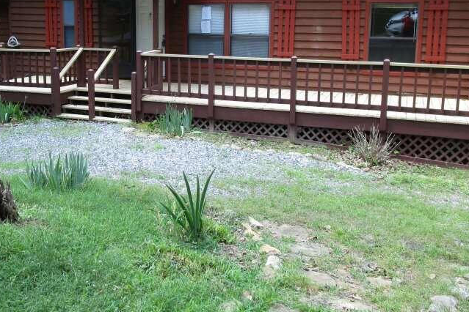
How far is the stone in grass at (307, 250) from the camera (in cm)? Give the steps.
Opposite edges: (289, 248), (330, 251)
Real span: about 32.7 cm
Apparent span = sqrt((330 - 289)^2 + (251 - 248)^2) = 41 px
Focal length: about 520 px
Distance = focal length * real span / apparent span = 520 * 32.7 / 41 = 414.7 cm
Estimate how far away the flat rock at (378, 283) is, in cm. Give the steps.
Opposite edges: (367, 281), (392, 282)
Real span: about 16.8 cm
Apparent span = sqrt((392 - 367)^2 + (282 - 281)^2) = 25 px
Distance = focal length * real span / apparent span = 520 * 16.8 / 25 = 349.4 cm
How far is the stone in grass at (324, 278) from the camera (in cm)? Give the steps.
Opposite edges: (304, 275), (339, 282)
Real span: about 24.2 cm
Apparent span = sqrt((339 - 304)^2 + (282 - 275)^2) = 36 px
Distance = focal length * real span / apparent span = 520 * 24.2 / 36 = 349.6 cm
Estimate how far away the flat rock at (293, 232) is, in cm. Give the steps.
Opposite edges: (272, 229), (310, 237)
Real span: about 33.3 cm
Apparent span = sqrt((310 - 272)^2 + (237 - 229)^2) = 39 px
Distance = focal length * real span / apparent span = 520 * 33.3 / 39 = 444.0 cm
